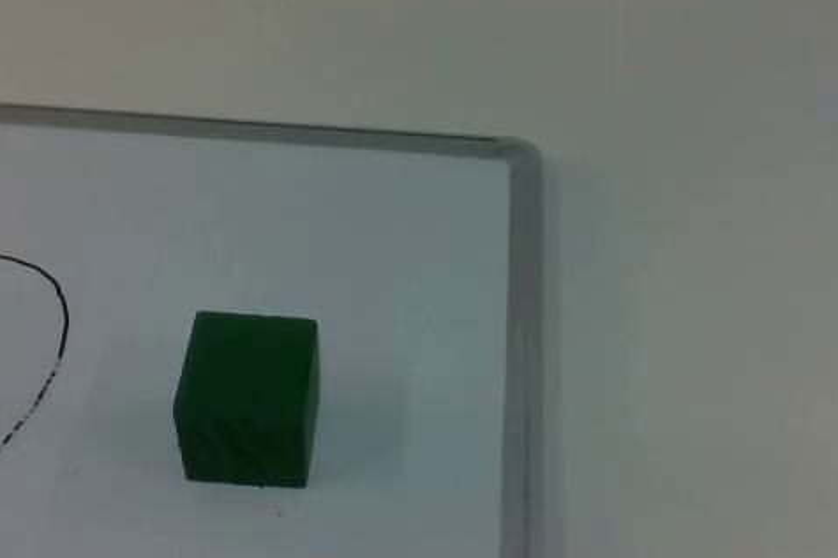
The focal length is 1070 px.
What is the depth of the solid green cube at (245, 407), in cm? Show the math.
True span: about 6.9 cm
Edges: (240, 485), (252, 314)
Span in pixels = sqrt((252 - 240)^2 + (485 - 314)^2) = 171 px
Distance = focal length * true span / span in pixels = 1070 * 6.9 / 171 = 43.2 cm
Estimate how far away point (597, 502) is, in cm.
43.6
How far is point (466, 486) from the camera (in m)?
0.437
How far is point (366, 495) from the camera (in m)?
0.433
